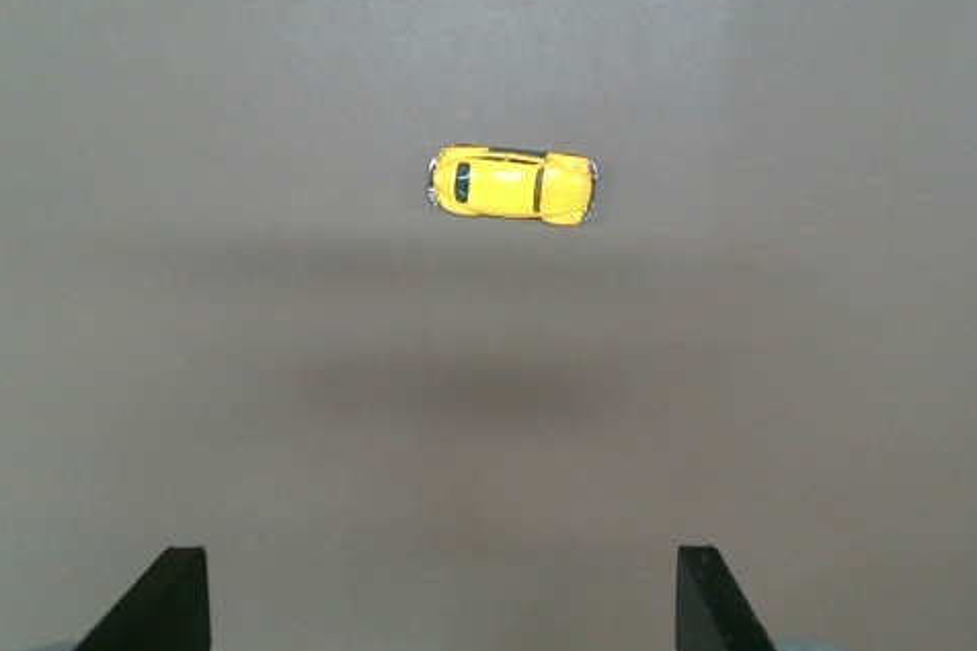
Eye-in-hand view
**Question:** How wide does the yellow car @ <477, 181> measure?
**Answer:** 1.8 in

